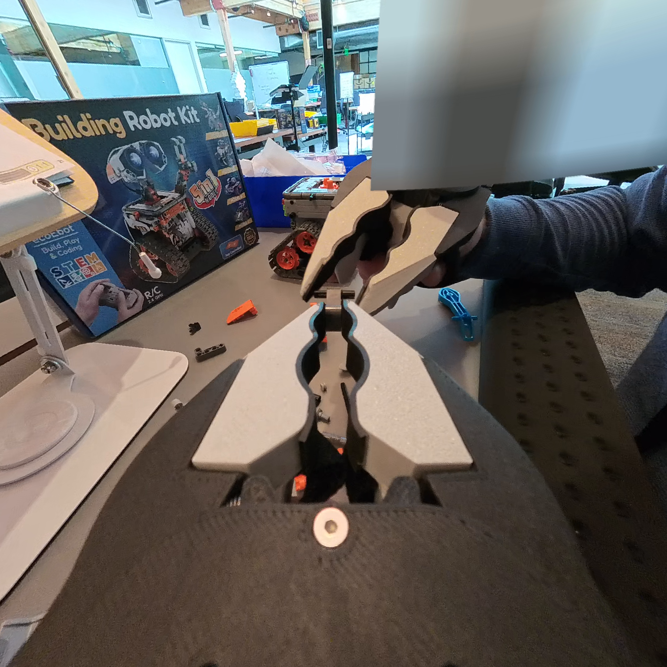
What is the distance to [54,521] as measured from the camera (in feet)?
0.626

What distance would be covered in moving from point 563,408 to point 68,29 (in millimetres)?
7560

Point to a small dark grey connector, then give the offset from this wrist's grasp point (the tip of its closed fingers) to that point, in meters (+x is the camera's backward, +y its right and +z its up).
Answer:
(334, 319), offset (0.016, 0.000, -0.009)

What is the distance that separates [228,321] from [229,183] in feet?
0.836

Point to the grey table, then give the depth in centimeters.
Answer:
(274, 288), 41.6 centimeters

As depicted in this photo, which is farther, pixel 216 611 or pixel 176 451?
pixel 176 451

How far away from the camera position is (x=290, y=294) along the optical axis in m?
0.401

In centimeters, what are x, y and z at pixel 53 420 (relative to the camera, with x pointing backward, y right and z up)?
(-24.4, -24.4, -7.6)

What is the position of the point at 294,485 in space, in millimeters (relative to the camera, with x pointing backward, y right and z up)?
(-191, -27, -104)

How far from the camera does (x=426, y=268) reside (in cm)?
16.3

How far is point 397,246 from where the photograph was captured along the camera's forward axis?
0.544 feet

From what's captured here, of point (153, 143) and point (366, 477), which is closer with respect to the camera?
point (366, 477)

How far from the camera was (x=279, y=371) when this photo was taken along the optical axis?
90mm

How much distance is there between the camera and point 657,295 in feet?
5.239

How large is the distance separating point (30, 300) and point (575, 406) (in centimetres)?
45.4

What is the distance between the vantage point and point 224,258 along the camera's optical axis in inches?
19.08

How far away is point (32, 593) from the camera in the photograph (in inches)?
6.48

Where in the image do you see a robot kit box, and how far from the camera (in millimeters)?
(126, 202), 339 millimeters

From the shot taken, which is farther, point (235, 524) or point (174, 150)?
point (174, 150)

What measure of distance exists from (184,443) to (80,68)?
7.330 m
